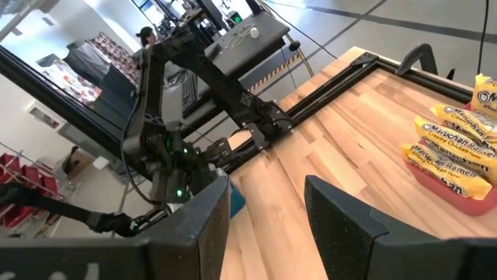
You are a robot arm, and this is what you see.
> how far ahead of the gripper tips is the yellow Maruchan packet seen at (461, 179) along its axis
approximately 0.209 metres
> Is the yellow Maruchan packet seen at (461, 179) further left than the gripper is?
no
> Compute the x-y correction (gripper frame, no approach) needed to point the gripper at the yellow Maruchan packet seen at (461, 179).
0.286 metres right / 0.113 metres down
